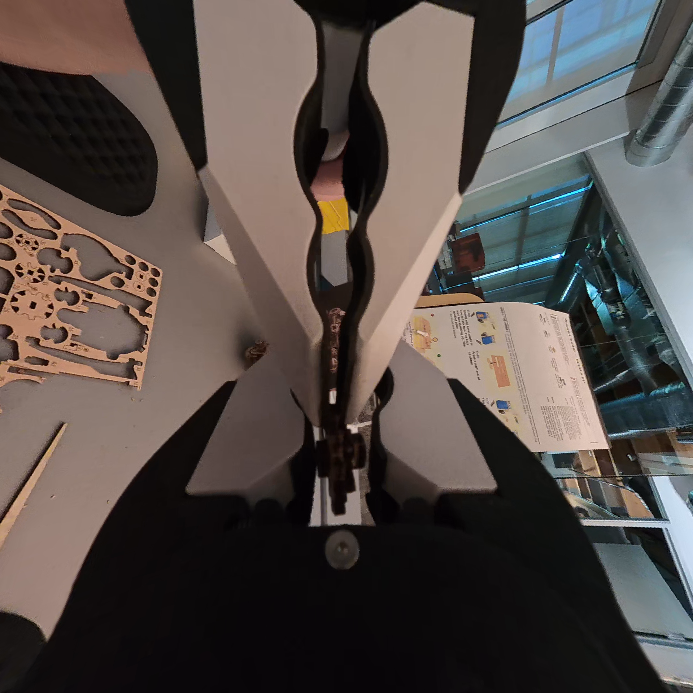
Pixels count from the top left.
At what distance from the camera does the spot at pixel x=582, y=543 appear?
2.1 inches from the camera.
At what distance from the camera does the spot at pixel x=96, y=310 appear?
10.1 inches from the camera.
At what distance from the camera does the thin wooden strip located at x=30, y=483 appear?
7.8 inches from the camera.
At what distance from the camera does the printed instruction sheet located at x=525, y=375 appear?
20.9 inches from the camera.
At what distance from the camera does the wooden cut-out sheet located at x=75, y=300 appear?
9.6 inches from the camera.
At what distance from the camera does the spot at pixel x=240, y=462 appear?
2.7 inches from the camera.
